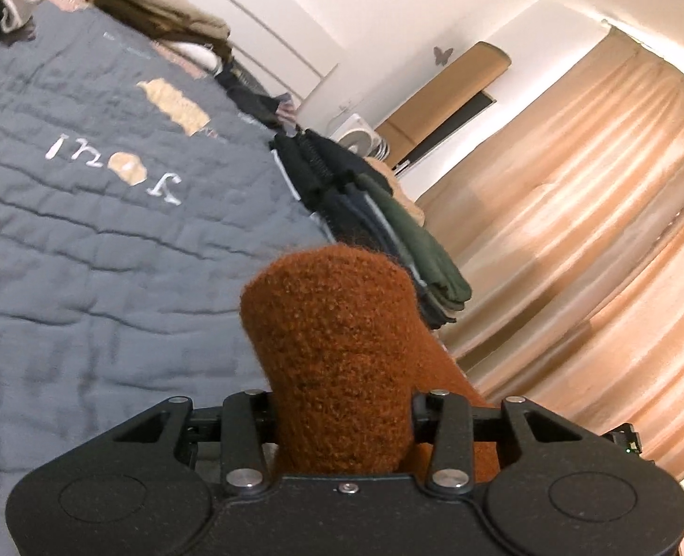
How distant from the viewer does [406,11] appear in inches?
61.81

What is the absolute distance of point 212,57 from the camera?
3.669 ft

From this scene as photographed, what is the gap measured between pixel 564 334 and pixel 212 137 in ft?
4.533

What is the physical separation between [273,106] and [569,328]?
160.3cm

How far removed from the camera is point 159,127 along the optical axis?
52.1cm

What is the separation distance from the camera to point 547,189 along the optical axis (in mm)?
1385

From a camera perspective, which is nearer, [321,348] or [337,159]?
[321,348]

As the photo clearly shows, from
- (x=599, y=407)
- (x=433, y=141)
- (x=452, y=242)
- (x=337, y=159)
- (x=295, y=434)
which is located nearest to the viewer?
(x=295, y=434)

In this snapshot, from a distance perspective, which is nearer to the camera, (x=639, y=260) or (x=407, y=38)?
(x=639, y=260)

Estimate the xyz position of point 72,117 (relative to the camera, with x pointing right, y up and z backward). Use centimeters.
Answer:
(-35.5, 21.5, -32.6)

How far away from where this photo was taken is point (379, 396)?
0.314 feet

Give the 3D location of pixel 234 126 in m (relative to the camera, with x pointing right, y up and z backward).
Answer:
(-0.296, 0.421, -0.882)

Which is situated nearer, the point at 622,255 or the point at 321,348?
the point at 321,348

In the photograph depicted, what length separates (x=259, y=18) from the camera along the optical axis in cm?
127.5

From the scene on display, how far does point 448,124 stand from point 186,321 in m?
2.001

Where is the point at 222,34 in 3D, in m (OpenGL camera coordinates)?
(-0.493, 1.004, -1.135)

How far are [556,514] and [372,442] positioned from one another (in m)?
0.057

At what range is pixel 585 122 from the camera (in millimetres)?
1336

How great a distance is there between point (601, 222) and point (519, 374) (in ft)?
2.494

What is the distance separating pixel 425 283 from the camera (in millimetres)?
633

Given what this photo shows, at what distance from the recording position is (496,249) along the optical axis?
59.12 inches

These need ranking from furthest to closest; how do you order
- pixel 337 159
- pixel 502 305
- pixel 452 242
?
pixel 452 242
pixel 502 305
pixel 337 159

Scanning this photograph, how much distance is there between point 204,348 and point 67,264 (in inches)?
5.66
